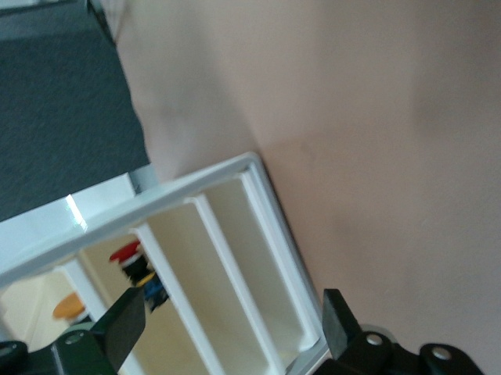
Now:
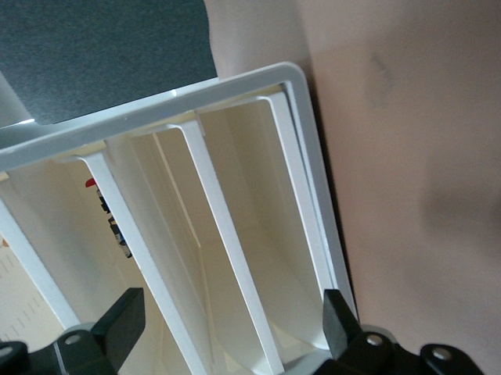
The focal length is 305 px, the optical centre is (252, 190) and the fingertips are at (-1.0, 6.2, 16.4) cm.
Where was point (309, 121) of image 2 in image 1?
[267, 185]
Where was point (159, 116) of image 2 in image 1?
[180, 194]
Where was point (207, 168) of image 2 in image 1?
[214, 224]
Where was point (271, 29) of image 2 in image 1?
[225, 134]
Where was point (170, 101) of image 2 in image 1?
[189, 184]
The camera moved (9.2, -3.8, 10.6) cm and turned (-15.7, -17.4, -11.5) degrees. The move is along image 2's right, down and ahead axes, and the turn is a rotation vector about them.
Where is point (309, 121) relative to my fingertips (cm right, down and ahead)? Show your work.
Same point in image 1: (267, 185)
Lens distortion: small
With the camera's turn undone = (267, 185) rotated by (15.7, 17.4, 11.5) degrees = (377, 109)
Parallax in x = 377 - 309 = 68 px
Pixels from centre = 377 - 252 = 125 px
Depth = (focal length * move right - pixels from centre * move ahead) / parallax = (305 * 9.2 - 125 * 10.6) / 68 = (2806 - 1325) / 68 = 1481 / 68 = 21.8 cm
Right of the camera = (x - centre x) * depth / focal length = (309 - 252) * 21.8 / 305 = 4.1 cm
Down from the camera = (y - centre y) * depth / focal length = (121 - 190) * 21.8 / 305 = -4.9 cm
From the fingertips = (right, down, depth) - fingertips = (4.1, -4.9, 21.8) - (-1.0, 6.2, 16.4) = (5.1, -11.1, 5.4) cm
Is that point where the fingertips would close? no
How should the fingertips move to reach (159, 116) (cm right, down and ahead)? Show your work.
Same point in image 1: (180, 194)
Lens distortion: small
With the camera's turn undone = (180, 194) rotated by (15.7, 17.4, 11.5) degrees = (282, 104)
Parallax in x = 282 - 159 = 123 px
Pixels from centre = 282 - 252 = 30 px
Depth = (focal length * move right - pixels from centre * move ahead) / parallax = (305 * 9.2 - 30 * 10.6) / 123 = (2806 - 318) / 123 = 2488 / 123 = 20.2 cm
Right of the camera = (x - centre x) * depth / focal length = (159 - 252) * 20.2 / 305 = -6.2 cm
Down from the camera = (y - centre y) * depth / focal length = (116 - 190) * 20.2 / 305 = -4.9 cm
From the fingertips = (right, down, depth) - fingertips = (-6.2, -4.9, 20.2) - (-1.0, 6.2, 16.4) = (-5.2, -11.1, 3.8) cm
Is that point where the fingertips would close? no
